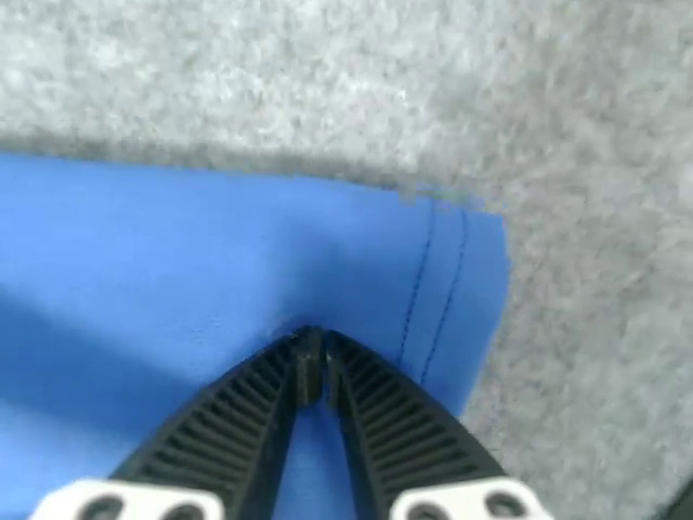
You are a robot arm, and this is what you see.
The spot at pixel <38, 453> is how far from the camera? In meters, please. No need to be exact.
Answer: 0.11 m
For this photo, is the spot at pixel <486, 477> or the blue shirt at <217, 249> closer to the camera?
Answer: The spot at pixel <486, 477>
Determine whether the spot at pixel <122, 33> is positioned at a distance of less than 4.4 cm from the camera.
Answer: No
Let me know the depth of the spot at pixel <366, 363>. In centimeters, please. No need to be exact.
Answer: 11 cm
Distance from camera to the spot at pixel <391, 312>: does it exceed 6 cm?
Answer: Yes
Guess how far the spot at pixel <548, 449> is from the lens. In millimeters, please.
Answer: 135 mm
